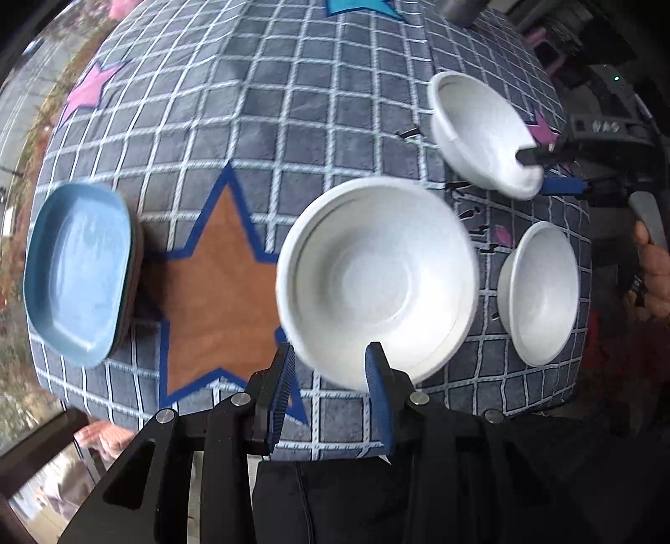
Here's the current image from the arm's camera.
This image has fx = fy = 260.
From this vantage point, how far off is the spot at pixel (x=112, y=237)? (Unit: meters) 0.142 meters.
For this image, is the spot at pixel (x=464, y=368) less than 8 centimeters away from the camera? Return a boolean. False
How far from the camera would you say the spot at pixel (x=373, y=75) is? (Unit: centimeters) 19.0 centimeters.
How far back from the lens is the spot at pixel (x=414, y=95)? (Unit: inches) 7.9 inches.
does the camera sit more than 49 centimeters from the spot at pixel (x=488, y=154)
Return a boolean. False
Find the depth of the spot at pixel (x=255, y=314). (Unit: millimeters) 172 millimeters.
